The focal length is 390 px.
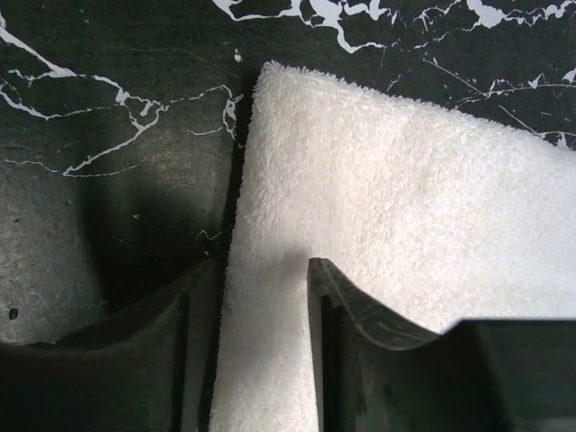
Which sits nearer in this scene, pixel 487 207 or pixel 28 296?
pixel 28 296

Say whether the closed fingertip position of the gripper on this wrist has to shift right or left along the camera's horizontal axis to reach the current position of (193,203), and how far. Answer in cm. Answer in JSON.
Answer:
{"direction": "left", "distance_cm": 2.6}

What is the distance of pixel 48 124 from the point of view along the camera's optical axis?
124 mm

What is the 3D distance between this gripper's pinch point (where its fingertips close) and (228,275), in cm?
1.3

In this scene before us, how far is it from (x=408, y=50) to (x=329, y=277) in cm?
12.4

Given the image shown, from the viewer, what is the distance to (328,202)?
154 mm

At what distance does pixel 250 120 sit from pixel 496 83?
0.468 feet

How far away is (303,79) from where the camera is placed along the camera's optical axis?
0.14m

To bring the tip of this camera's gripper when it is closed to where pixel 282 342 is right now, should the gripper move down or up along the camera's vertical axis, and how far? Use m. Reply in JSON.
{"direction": "down", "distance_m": 0.032}

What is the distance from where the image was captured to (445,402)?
0.04 metres

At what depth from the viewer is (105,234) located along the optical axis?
0.445 ft

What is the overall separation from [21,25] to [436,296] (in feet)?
0.64

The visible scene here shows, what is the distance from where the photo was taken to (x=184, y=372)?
93 mm

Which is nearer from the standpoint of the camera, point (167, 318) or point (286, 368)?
point (167, 318)

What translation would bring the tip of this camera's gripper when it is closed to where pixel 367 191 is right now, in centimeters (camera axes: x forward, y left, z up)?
(1.3, -4.3, 2.9)

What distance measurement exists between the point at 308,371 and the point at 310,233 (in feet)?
0.20

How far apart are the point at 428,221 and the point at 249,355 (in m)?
0.10

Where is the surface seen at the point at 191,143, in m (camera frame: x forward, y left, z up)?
(0.145, 0.036, 0.027)

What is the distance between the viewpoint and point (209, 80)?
5.71 inches

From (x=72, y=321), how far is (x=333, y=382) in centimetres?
10.2

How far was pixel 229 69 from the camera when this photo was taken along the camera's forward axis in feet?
0.48

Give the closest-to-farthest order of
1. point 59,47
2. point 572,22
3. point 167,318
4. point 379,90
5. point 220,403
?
point 167,318 → point 59,47 → point 220,403 → point 379,90 → point 572,22

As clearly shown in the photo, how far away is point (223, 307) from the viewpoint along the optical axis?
14.7cm

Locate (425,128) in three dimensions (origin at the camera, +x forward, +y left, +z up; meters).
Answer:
(0.166, -0.058, 0.037)

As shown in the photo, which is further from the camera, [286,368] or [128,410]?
[286,368]

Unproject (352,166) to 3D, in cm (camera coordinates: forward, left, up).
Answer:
(15.6, -2.6, 2.0)

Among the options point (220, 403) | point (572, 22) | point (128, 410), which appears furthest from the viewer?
point (572, 22)
